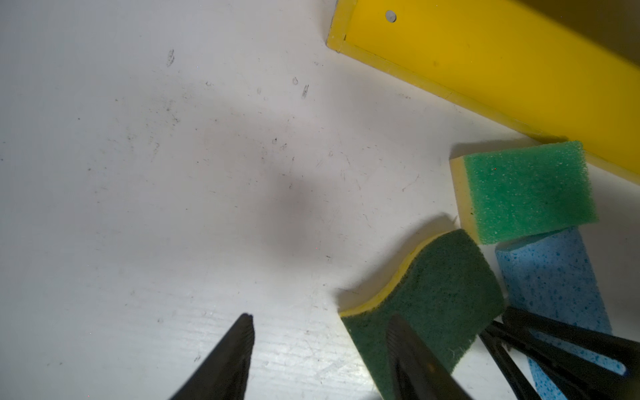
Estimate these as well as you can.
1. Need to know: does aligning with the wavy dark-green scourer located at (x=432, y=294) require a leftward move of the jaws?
No
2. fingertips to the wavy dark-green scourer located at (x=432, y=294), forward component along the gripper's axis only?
I'd say 2 in.
